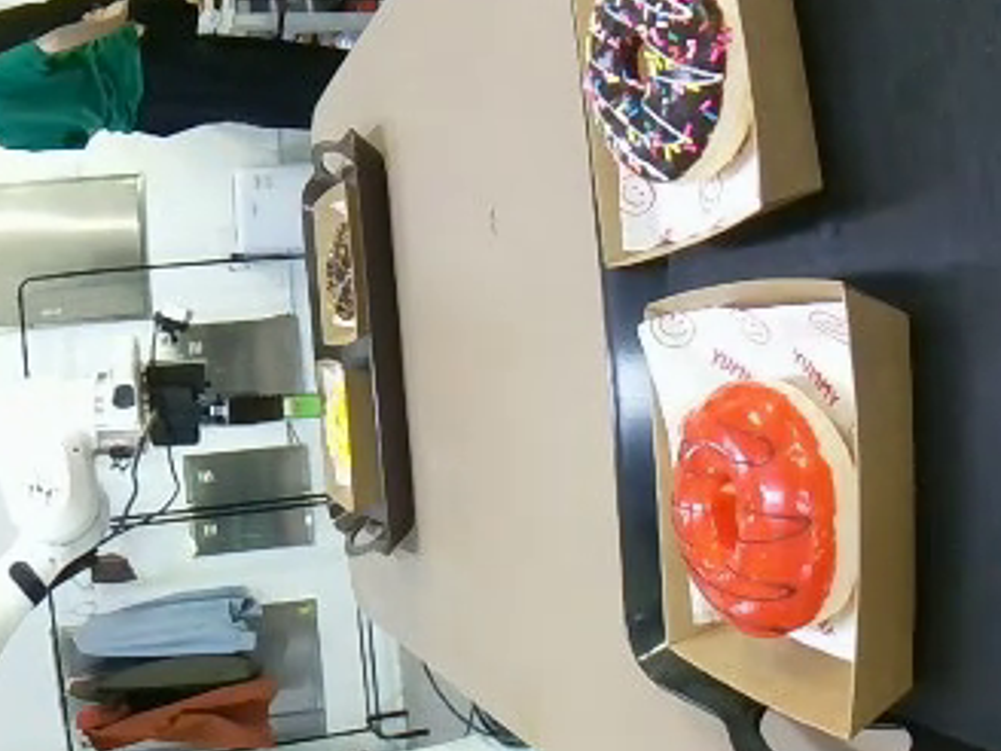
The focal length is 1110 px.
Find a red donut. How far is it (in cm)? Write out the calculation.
Location: (764, 477)
Edge pixels: (762, 383), (762, 633)
Apparent size = 633 - 383 = 250 px
Real size ≈ 8.6 cm
Depth = focal length * real size / apparent size = 1110 * 8.6 / 250 = 38.2 cm
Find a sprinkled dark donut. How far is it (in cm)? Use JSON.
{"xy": [657, 35], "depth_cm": 37.3}
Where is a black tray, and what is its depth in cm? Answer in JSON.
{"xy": [962, 212], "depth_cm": 28.8}
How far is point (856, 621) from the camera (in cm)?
32.3
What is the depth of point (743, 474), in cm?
36.1
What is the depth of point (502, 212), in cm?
67.0
